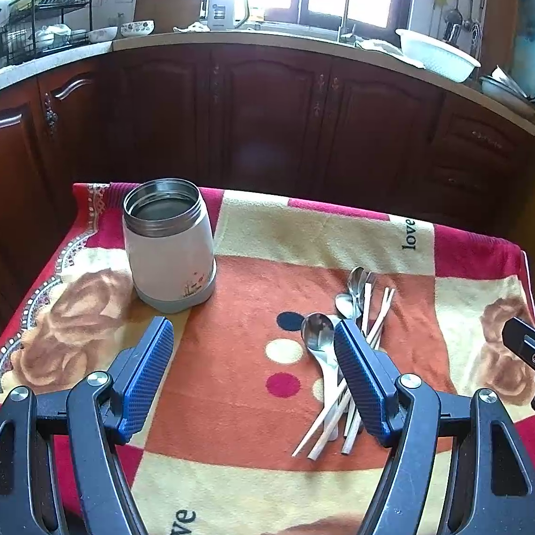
Prompt: Exceeds 5 cm in width: the open white steel-rimmed jar? (Y/N)
Response: Y.

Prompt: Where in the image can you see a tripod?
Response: This image doesn't seem to have a tripod in it.

